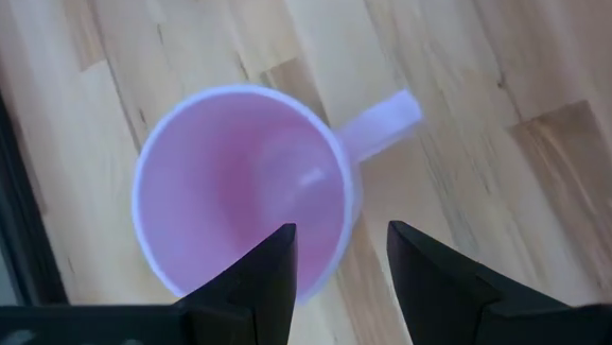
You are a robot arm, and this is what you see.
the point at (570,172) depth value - 180 mm
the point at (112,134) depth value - 242 mm
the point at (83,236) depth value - 249 mm
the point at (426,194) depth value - 196 mm
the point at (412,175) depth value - 198 mm
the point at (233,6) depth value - 222 mm
